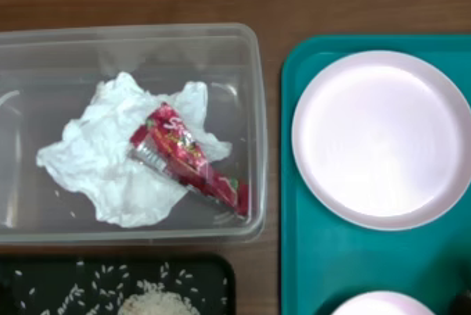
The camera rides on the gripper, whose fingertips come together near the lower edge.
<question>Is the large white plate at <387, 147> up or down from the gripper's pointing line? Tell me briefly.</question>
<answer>Go down.</answer>
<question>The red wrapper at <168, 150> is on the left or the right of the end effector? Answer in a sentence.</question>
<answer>In the photo, the red wrapper at <168, 150> is found to the left of the gripper.</answer>
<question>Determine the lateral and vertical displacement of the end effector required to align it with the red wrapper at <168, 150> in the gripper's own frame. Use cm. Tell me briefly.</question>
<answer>Move 6.4 cm left and 11.9 cm down.</answer>
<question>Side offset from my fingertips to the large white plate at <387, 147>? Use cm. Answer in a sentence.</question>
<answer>Laterally, the large white plate at <387, 147> lies away from the gripper tips by 15.8 cm right.</answer>
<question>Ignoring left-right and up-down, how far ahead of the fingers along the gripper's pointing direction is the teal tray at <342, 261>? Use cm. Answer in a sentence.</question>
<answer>Along the tool axis, the teal tray at <342, 261> sits beyond the tool tip by 28.3 cm.</answer>
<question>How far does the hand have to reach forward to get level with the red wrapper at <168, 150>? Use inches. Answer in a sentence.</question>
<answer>Along the gripper's pointing direction, the red wrapper at <168, 150> lies ahead of the fingertips by 12.3 in.</answer>
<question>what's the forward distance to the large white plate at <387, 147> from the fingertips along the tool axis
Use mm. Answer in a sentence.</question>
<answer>The large white plate at <387, 147> lies ahead of the gripper tips, along the gripper axis, by 352 mm.</answer>
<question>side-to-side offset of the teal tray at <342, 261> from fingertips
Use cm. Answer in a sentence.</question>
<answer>The sideways correction needed to align the end effector with the teal tray at <342, 261> is 10.7 cm right.</answer>
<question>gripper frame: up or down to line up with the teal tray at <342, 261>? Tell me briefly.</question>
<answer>Move the gripper down.</answer>
